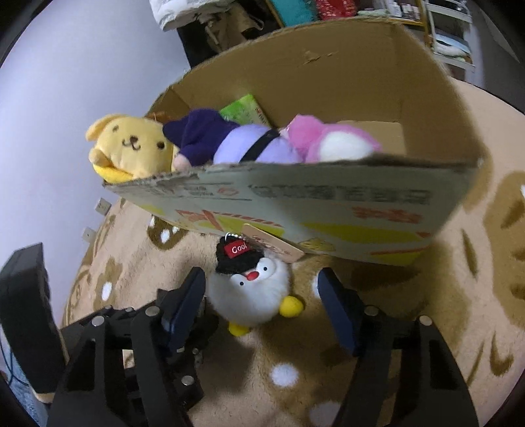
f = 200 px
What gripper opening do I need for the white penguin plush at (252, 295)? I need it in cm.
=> 6.2 cm.
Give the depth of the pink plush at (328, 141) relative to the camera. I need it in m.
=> 0.060 m.
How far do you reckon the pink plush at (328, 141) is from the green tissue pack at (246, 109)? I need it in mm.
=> 138 mm.
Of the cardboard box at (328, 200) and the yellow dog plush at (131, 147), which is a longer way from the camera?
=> The yellow dog plush.
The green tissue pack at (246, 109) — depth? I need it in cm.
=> 17.0 cm.
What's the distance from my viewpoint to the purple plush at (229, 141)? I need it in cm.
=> 10.9 cm.
